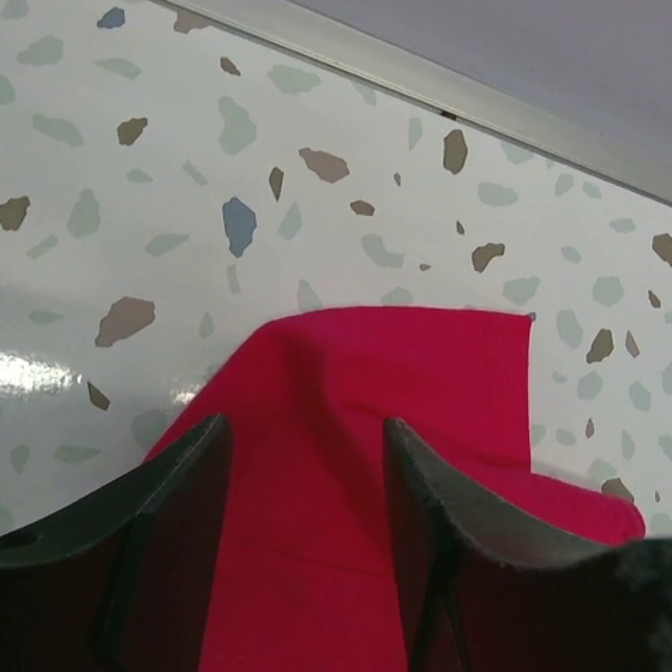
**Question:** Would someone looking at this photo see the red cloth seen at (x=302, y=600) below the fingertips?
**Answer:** Yes.

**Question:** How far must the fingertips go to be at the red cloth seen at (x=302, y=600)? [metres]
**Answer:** It measures 0.084 m.

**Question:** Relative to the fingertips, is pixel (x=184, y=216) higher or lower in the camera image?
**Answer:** Pixel (x=184, y=216) is higher in the camera image.

